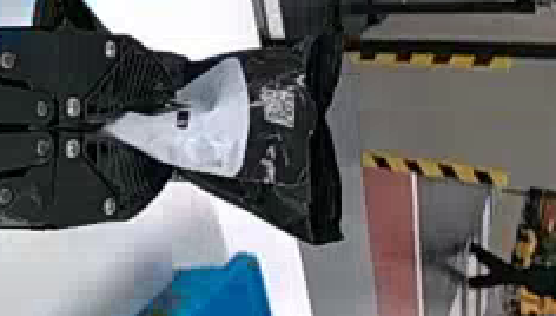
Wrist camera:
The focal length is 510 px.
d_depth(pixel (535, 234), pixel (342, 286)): 6.5 m
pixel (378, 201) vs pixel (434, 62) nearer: pixel (434, 62)
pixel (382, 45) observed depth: 1.7 m
